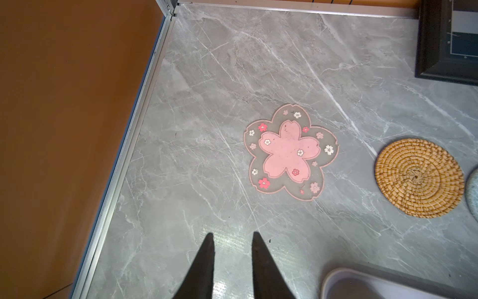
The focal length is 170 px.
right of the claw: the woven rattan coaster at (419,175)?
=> Yes
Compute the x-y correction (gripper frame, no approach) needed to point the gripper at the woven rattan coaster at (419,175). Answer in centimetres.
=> You'd move 28 centimetres right and 6 centimetres down.
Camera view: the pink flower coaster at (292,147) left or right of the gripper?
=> Easy: right.
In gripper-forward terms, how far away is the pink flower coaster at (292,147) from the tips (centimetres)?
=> 19 centimetres forward.
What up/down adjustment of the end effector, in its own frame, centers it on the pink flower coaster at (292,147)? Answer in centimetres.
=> The gripper should go 4 centimetres down.
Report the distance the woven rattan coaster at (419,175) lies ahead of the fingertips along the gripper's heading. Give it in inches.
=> I'd say 5 inches.
